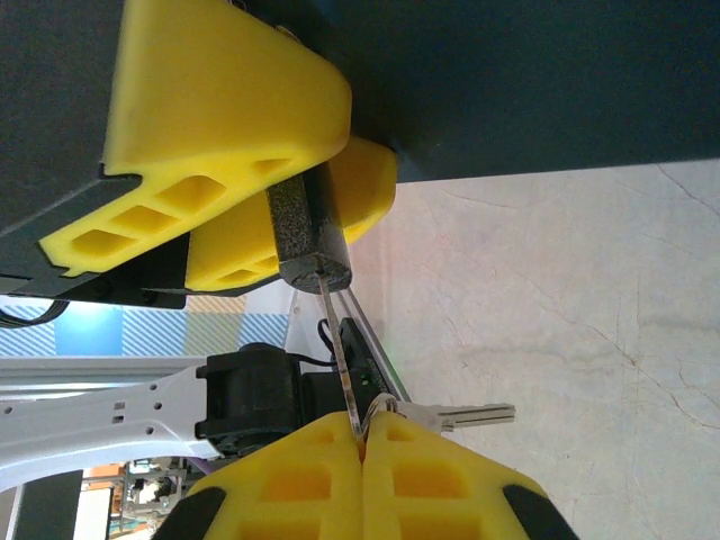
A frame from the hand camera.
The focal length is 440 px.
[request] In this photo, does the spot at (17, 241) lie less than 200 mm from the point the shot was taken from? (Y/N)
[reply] Y.
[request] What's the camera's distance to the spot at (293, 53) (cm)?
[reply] 7.6
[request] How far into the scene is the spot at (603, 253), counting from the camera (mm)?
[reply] 207
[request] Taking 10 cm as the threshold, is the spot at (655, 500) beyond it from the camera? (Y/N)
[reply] Y.
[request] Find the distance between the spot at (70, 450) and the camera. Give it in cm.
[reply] 32.2
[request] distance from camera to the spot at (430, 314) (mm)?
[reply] 343
